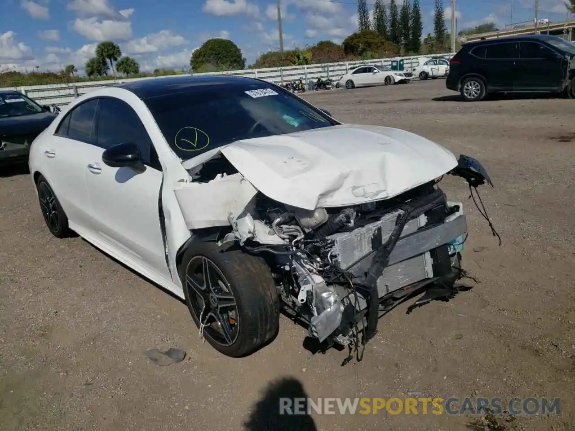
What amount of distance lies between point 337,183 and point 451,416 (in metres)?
1.42

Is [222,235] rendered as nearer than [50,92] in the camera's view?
Yes

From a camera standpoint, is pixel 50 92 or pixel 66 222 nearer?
pixel 66 222

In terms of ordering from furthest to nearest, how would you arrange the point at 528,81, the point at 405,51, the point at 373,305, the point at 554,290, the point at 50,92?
1. the point at 405,51
2. the point at 50,92
3. the point at 528,81
4. the point at 554,290
5. the point at 373,305

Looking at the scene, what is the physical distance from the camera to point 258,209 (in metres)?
3.06

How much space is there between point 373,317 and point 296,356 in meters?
0.66

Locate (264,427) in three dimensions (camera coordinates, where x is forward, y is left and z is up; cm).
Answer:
(275, 12, -117)

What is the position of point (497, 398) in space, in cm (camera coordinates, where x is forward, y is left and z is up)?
(280, -118, -103)

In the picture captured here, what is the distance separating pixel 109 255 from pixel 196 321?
180 cm

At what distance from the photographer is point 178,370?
329cm

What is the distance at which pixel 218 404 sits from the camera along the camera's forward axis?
2945 mm

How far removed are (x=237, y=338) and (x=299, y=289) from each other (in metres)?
0.50

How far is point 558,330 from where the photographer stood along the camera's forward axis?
3348 mm

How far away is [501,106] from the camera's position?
13.4 meters

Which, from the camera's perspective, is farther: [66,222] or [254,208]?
[66,222]

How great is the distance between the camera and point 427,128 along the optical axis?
425 inches

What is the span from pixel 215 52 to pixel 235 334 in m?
78.5

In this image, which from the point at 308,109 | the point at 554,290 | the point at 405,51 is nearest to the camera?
the point at 554,290

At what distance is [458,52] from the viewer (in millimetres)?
15219

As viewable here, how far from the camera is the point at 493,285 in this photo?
3994 mm

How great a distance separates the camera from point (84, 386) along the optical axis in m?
3.18

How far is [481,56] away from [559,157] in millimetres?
8164

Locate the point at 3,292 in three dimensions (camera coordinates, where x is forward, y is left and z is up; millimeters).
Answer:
(4605, 2617, -711)
